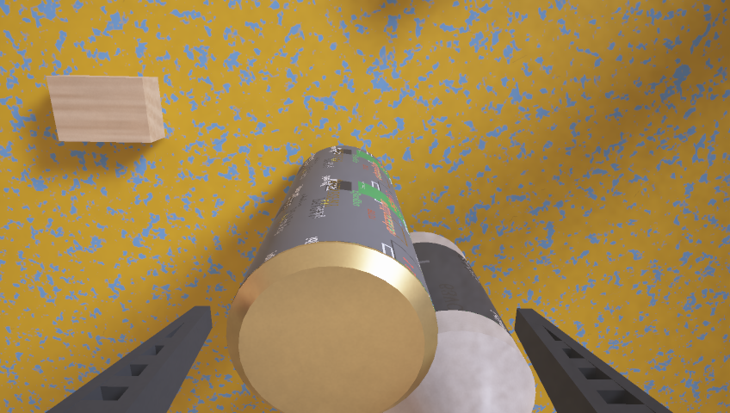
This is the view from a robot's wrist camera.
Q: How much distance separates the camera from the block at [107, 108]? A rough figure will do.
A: 20 cm
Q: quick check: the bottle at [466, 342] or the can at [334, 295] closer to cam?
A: the can
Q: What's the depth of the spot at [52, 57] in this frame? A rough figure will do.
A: 21 cm
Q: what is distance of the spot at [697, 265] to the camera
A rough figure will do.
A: 25 cm
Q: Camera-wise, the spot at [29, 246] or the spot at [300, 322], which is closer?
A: the spot at [300, 322]
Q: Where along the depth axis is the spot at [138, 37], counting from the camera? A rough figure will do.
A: 20 cm
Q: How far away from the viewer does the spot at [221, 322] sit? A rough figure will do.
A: 25 cm
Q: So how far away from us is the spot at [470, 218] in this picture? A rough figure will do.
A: 24 cm
